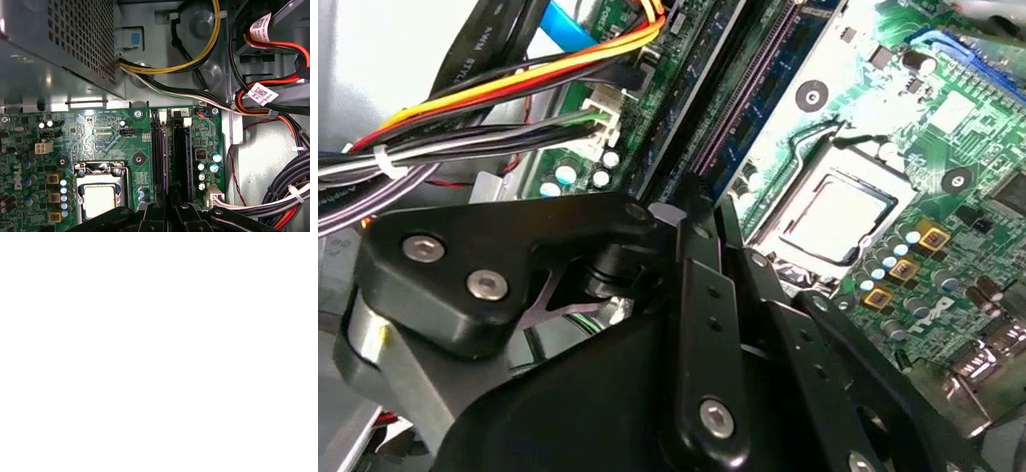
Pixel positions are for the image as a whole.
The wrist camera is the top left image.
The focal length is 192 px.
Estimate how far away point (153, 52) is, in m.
0.19
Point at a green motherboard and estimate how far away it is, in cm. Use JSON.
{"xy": [96, 130], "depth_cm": 18.6}
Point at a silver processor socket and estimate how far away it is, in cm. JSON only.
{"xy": [100, 200], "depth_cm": 17.9}
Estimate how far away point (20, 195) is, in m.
0.19
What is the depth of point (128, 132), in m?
0.18
